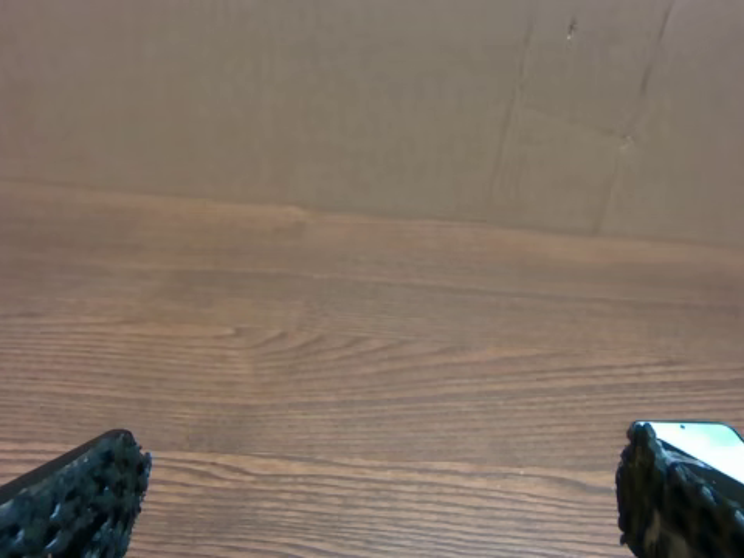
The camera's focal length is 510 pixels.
What about the phone at pixel (709, 442), within 6.5 in of the jaw tips? True or false?
False
